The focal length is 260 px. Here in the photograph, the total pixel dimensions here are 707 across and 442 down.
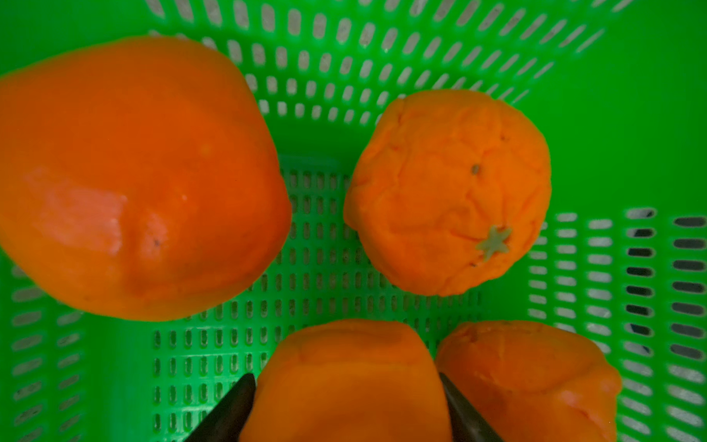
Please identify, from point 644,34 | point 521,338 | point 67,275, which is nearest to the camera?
point 67,275

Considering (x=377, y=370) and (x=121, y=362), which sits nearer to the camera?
(x=377, y=370)

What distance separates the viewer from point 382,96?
10.6 centimetres

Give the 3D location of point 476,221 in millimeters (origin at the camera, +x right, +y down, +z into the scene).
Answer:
(33, 0, 73)

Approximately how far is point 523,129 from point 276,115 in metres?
0.089

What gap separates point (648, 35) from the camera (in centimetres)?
8.0

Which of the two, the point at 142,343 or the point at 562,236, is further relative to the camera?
the point at 562,236

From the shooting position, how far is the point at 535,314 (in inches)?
5.52

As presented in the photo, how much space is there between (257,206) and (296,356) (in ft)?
0.134

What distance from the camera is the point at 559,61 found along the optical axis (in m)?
0.094

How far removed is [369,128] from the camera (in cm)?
12.0

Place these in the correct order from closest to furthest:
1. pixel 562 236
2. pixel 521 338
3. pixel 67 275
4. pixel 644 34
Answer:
pixel 67 275 < pixel 644 34 < pixel 521 338 < pixel 562 236

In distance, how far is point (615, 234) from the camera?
114 mm

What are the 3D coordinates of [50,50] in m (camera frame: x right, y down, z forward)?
(-0.080, -0.042, 0.067)

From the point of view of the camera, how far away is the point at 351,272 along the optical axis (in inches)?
5.28

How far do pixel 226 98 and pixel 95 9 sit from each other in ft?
0.127

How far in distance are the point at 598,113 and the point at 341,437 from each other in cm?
13.0

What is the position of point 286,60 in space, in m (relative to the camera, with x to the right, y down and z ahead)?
(-0.022, -0.048, 0.087)

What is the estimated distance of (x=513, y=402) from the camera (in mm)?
86

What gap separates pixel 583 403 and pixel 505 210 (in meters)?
0.067

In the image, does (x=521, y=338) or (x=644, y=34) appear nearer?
(x=644, y=34)

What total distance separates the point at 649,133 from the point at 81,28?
0.173m

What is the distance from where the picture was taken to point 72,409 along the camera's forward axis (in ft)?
0.293
